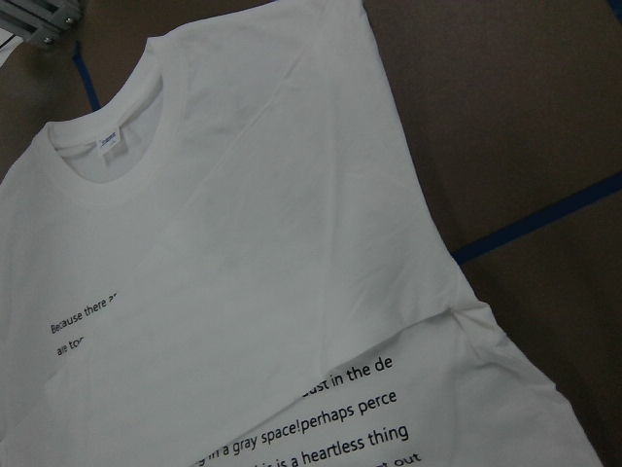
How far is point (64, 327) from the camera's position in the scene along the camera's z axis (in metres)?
0.444

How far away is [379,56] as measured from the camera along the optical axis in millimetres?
335

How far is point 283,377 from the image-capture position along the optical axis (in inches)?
13.71

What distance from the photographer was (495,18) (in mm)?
308

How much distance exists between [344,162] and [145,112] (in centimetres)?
20.6

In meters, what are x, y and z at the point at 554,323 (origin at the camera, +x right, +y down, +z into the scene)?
(0.154, 0.058, 0.285)

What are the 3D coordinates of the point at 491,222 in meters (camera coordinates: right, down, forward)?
(0.121, -0.007, 0.303)

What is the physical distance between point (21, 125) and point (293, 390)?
40.6 centimetres

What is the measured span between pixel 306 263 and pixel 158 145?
0.182 meters

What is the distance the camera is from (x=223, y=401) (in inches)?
14.53

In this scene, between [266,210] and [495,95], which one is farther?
[266,210]

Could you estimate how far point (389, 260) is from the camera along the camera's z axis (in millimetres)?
321

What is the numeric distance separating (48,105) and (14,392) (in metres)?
0.302

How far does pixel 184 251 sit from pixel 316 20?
8.70 inches

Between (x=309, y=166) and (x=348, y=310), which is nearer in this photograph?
(x=348, y=310)

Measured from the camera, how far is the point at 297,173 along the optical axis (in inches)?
14.00

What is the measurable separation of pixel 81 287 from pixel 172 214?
0.421 ft

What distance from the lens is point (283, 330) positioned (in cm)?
35.1

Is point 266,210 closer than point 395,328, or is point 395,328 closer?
point 395,328

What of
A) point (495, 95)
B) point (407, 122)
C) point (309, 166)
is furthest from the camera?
point (309, 166)

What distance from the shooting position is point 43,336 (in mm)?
455

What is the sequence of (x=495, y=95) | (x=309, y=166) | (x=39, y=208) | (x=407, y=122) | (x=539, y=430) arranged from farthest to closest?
(x=39, y=208) → (x=309, y=166) → (x=407, y=122) → (x=495, y=95) → (x=539, y=430)

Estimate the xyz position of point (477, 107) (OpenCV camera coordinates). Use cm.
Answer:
(11.4, -8.6, 31.0)
